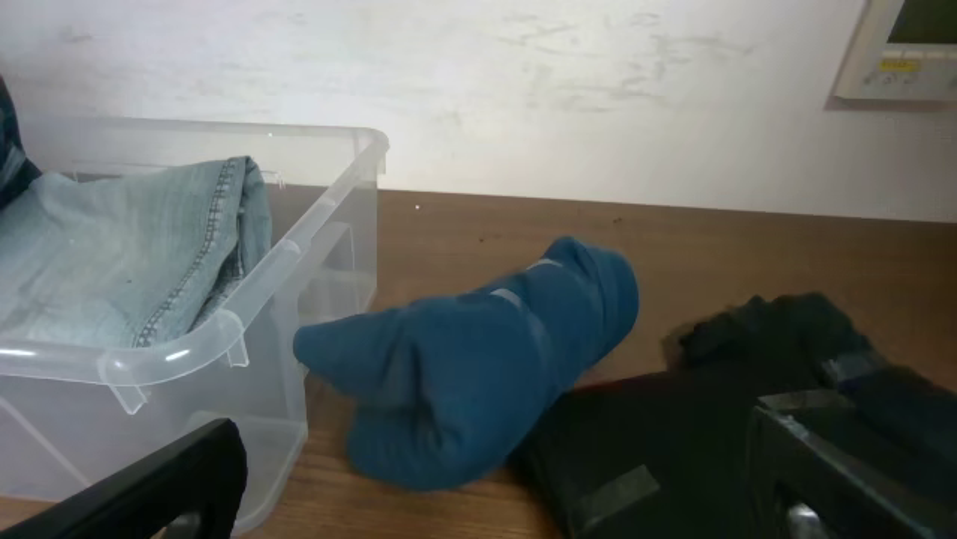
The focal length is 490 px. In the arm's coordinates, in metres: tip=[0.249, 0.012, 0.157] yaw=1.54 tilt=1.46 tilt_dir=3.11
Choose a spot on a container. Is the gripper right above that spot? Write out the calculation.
Container: pixel (97, 403)
Where the gripper would land: below the image
Error right in the image: about -0.142 m
Error up in the image: about 0.065 m
Image right, in the arm's axes = (cos(yaw), sin(yaw)) = (cos(1.54), sin(1.54)) = (0.031, 1.000)
Image up, in the arm's axes = (-sin(yaw), cos(yaw)) = (-1.000, 0.031)
Move = error right * image right + error up * image up = -0.142 * (0.031, 1.000) + 0.065 * (-1.000, 0.031) = (-0.069, -0.140) m
New position = tip + move = (0.249, 0.012) + (-0.069, -0.140) = (0.180, -0.128) m
Distance to move = sqrt((-0.069)^2 + (-0.140)^2) = 0.156 m
Lined up (within 0.02 m)? 0.156 >= 0.02, so no
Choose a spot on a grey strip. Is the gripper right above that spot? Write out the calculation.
Grey strip: pixel (633, 485)
Where the gripper would land: below the image
Error right in the image: about 0.074 m
Error up in the image: about 0.072 m
Image right, in the arm's axes = (cos(yaw), sin(yaw)) = (cos(1.54), sin(1.54)) = (0.031, 1.000)
Image up, in the arm's axes = (-sin(yaw), cos(yaw)) = (-1.000, 0.031)
Move = error right * image right + error up * image up = 0.074 * (0.031, 1.000) + 0.072 * (-1.000, 0.031) = (-0.070, 0.076) m
New position = tip + move = (0.249, 0.012) + (-0.070, 0.076) = (0.179, 0.088) m
Distance to move = sqrt((-0.070)^2 + 0.076^2) = 0.103 m
Lined up (within 0.02 m)? 0.103 >= 0.02, so no
